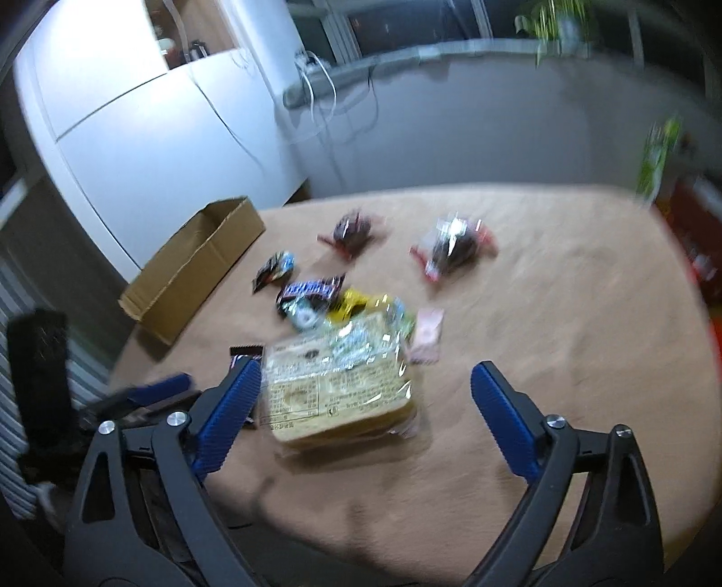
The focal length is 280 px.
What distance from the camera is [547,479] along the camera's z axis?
0.04 metres

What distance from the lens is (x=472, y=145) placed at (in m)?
0.65

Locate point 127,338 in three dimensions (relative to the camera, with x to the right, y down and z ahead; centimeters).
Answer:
(-47.6, 10.7, 40.3)

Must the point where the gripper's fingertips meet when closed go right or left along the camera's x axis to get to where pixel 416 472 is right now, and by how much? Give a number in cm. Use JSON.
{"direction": "right", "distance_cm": 3.3}

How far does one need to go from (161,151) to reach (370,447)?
25.61 inches

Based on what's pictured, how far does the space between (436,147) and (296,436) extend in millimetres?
766

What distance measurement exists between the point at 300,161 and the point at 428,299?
0.81 metres

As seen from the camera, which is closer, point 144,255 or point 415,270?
point 415,270

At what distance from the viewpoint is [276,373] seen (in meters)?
0.20

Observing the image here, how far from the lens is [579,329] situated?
0.17 m

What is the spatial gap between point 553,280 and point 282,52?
1058 mm

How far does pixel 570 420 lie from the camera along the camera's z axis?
0.430 ft

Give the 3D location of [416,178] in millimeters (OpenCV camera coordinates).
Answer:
(162, -326, 790)

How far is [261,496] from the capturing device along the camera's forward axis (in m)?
0.16

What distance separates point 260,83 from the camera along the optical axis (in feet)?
2.14

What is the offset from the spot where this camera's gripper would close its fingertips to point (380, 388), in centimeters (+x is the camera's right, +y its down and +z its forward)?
(1.0, 2.8, 3.7)

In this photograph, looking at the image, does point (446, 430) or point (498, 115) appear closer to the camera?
point (446, 430)

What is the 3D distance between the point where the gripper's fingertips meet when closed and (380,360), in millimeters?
54

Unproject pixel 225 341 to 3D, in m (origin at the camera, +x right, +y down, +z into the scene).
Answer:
(-0.161, 0.064, 0.292)

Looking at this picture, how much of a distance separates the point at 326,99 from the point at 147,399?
32.01 inches

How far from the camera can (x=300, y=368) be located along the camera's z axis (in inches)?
7.70

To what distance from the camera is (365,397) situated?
0.16 m

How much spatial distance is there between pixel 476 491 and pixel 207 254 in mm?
407

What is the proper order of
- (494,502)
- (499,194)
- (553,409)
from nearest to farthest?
(494,502), (553,409), (499,194)

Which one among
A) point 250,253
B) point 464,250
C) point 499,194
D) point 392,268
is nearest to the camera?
point 464,250

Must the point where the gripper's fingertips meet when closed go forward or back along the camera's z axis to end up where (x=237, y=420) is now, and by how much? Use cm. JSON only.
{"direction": "back", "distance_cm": 4.5}

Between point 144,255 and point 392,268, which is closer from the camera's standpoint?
point 392,268
